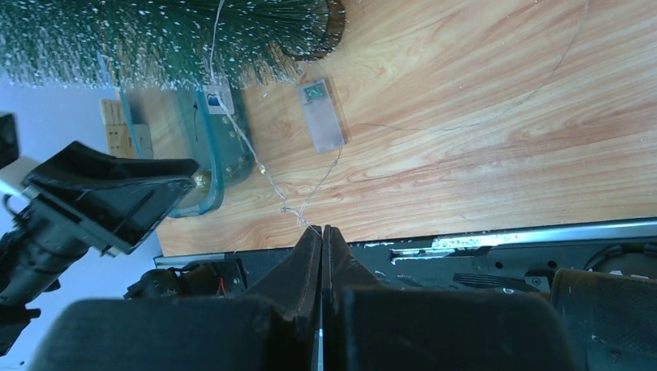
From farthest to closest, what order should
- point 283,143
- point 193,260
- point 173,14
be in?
point 193,260 > point 283,143 > point 173,14

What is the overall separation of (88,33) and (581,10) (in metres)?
0.32

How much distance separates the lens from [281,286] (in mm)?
78

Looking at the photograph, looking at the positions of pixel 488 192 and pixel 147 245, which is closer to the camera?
pixel 488 192

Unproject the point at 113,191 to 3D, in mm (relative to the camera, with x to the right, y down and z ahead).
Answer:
(-186, 5, 295)

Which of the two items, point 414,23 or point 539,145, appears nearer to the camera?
point 539,145

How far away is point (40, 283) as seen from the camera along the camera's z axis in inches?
12.47

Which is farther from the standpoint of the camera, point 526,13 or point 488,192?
point 488,192

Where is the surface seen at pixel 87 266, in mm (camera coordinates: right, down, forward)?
(-547, 183, 770)

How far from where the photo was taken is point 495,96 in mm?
284

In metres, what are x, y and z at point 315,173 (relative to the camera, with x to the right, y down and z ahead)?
(-0.016, -0.015, 0.436)

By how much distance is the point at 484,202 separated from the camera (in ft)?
1.01

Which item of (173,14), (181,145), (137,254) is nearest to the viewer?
(173,14)

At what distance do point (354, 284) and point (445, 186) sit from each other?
27.0 cm

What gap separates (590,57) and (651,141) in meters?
0.07

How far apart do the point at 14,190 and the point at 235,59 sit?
208 mm

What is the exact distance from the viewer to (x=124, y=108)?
2.288 ft

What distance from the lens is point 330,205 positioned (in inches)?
17.02

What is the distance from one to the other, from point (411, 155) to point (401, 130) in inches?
1.02

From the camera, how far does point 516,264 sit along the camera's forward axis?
29.3 centimetres

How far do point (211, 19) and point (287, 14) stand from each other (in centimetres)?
6.7

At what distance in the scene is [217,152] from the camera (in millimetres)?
430

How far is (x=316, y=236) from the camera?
0.391 feet
